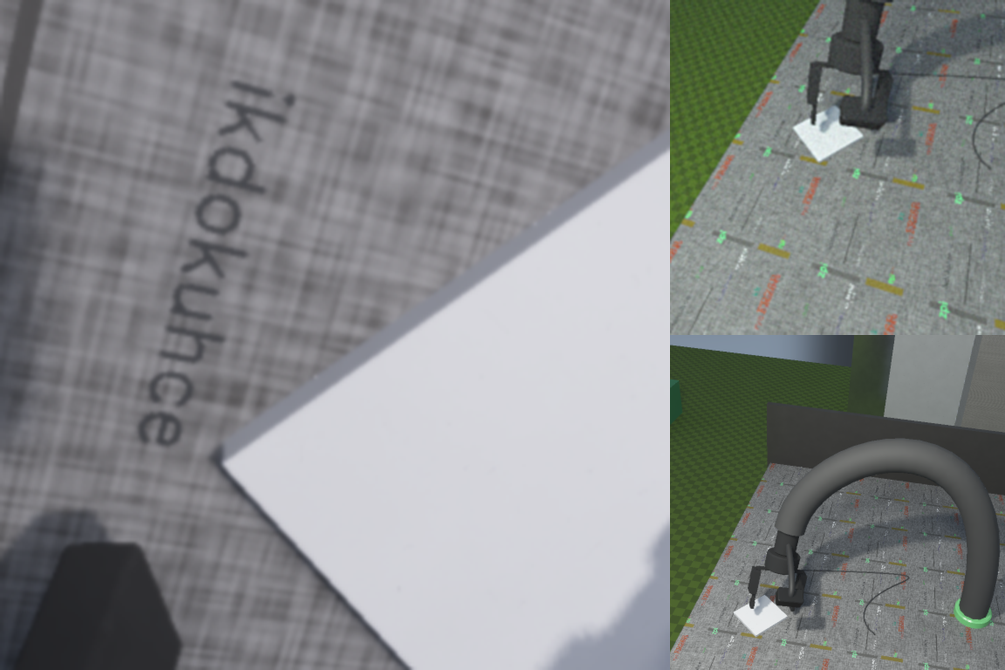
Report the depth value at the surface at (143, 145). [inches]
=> 4.9
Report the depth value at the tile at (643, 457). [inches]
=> 5.4
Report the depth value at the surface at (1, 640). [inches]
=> 5.8
